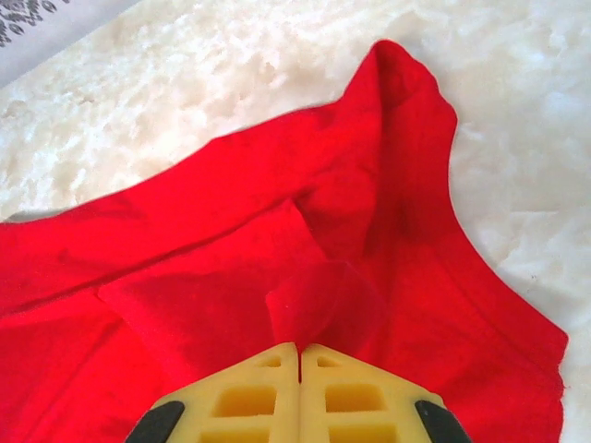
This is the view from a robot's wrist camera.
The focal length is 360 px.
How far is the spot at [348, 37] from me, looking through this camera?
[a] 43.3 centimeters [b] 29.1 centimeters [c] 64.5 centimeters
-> b
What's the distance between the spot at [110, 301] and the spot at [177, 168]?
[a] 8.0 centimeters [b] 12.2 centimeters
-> b
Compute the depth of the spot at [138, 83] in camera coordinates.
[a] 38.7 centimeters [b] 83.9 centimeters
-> a
